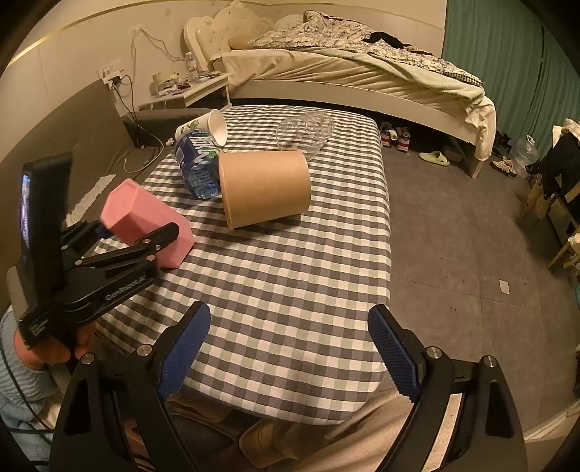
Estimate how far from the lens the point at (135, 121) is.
About 29.9 inches

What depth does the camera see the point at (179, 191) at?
About 12.0 inches

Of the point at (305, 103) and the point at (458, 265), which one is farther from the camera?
The point at (305, 103)

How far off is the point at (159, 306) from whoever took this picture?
About 7.9 inches

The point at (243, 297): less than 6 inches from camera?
No

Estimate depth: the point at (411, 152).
About 51.6 inches

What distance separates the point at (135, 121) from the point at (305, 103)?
About 42.9 inches

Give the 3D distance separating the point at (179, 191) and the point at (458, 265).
About 42.4 inches

